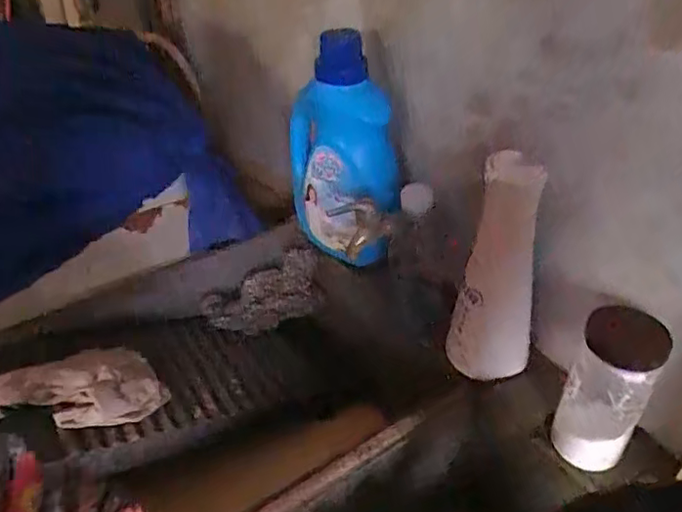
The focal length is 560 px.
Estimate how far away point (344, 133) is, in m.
0.668
